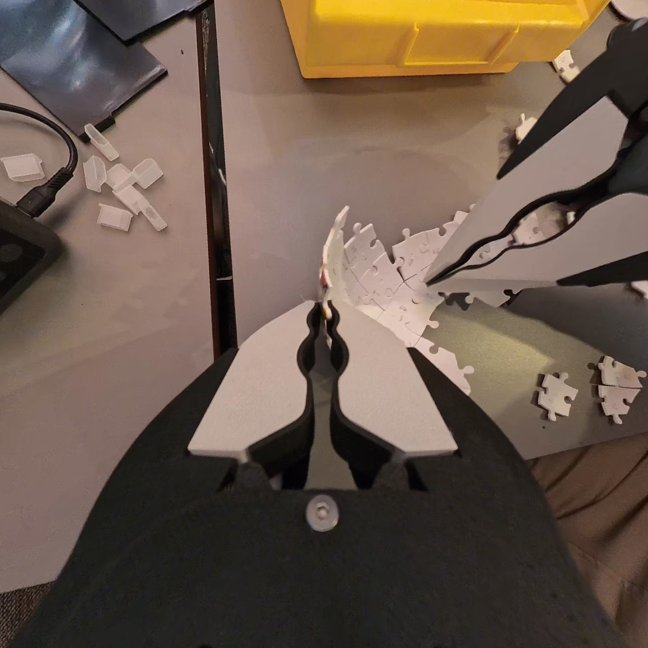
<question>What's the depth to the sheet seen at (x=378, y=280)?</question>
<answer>0.181 m</answer>
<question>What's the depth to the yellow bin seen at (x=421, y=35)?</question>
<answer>0.163 m</answer>
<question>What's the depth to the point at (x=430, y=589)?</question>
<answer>0.041 m</answer>
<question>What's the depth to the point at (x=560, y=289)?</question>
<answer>0.223 m</answer>
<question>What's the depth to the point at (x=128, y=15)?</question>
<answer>0.177 m</answer>
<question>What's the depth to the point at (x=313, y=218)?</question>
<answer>0.183 m</answer>
